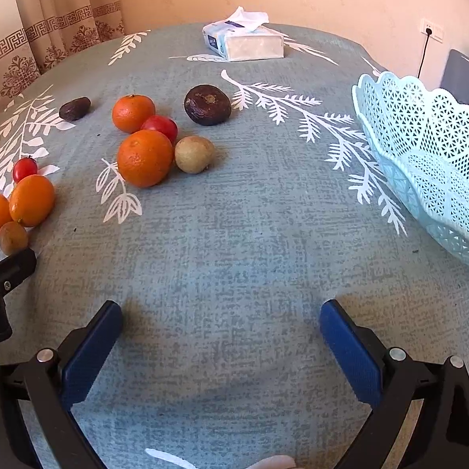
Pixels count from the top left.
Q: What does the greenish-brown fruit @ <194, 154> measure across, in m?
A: 0.027 m
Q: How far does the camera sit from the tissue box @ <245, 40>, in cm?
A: 25.8 cm
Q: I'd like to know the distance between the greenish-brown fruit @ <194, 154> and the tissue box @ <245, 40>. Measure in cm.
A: 25.0 cm
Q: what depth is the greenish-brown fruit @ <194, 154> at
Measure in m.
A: 0.149 m
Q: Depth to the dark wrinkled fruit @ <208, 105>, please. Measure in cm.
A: 18.2 cm
